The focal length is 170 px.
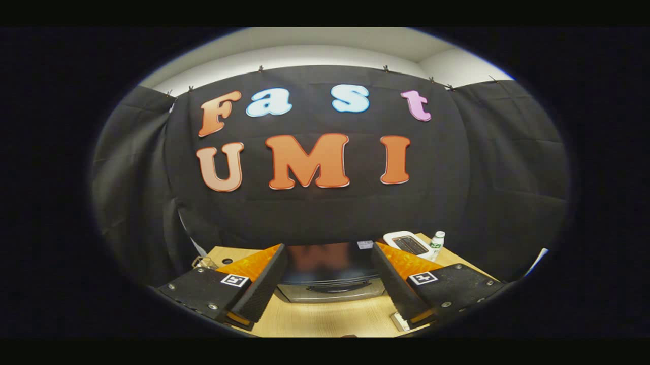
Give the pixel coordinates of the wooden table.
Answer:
(325,316)

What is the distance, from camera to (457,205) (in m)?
0.890

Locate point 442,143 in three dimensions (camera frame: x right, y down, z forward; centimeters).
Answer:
(69.0, -32.3, 81.0)

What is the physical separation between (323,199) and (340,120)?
1.500 feet

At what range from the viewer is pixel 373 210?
2.770 feet

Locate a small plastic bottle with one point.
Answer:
(436, 241)

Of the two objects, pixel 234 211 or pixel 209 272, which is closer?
pixel 209 272

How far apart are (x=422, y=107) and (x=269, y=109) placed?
86.9 centimetres

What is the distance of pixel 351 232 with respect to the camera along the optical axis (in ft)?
2.820

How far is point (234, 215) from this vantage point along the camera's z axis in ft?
2.633

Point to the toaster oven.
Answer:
(330, 292)

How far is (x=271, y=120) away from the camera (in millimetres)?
725

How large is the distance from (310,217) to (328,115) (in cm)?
59.2

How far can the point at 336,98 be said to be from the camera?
28.62 inches

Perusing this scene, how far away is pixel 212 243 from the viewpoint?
2.704 feet

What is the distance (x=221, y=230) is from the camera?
817 mm

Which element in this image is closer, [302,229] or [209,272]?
[209,272]

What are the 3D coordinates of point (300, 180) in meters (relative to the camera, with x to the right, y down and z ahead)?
(-0.138, -0.049, 0.786)

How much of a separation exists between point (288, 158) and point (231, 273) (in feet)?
2.392

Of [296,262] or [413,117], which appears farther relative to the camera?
[413,117]
